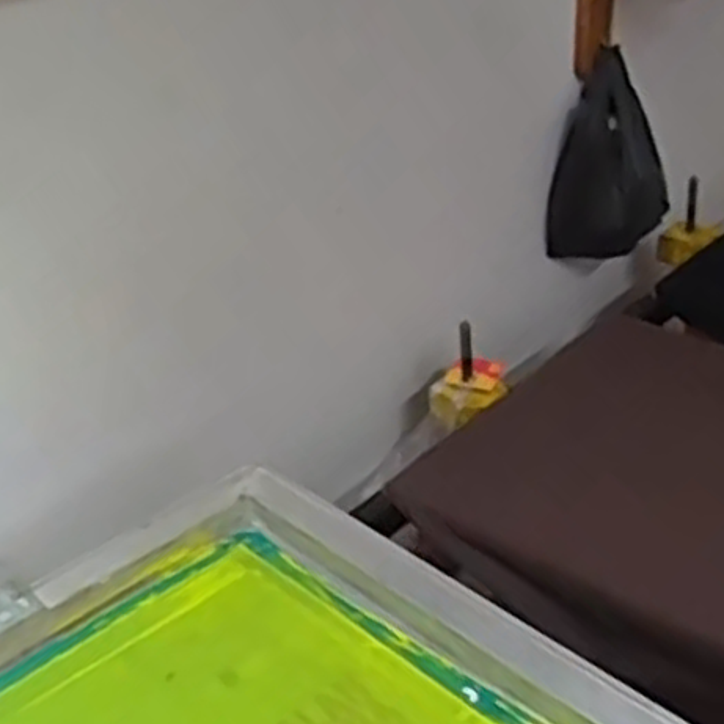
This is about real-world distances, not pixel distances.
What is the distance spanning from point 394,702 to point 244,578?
17.0 centimetres

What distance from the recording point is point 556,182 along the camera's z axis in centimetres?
133.6

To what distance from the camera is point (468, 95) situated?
120.3cm

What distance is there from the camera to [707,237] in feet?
4.605

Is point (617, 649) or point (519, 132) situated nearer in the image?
point (617, 649)

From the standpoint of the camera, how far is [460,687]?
0.670 m

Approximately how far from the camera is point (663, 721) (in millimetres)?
596

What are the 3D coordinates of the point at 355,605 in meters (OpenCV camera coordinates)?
(-0.004, 0.170, 0.742)

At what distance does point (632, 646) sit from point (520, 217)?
0.619 metres

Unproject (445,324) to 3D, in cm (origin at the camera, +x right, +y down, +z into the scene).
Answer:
(10.6, -4.6, 136.1)

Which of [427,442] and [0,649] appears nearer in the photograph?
[0,649]

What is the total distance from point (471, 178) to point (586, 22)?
212 mm

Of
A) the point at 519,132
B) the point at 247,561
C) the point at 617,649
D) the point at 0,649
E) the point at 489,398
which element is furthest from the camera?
the point at 519,132

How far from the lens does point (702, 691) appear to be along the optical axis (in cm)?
87.6

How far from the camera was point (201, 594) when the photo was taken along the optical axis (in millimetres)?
776

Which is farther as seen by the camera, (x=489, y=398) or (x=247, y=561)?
(x=489, y=398)

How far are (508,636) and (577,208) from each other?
2.584 feet

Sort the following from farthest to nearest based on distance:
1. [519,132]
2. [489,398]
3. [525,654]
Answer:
[519,132]
[489,398]
[525,654]

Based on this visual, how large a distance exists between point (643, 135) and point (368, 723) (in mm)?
855

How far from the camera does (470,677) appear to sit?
2.202ft

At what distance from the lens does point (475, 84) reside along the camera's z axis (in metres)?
1.196

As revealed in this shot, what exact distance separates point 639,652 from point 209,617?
14.96 inches

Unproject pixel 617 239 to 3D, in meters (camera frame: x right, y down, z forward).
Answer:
(0.328, -0.156, 1.381)
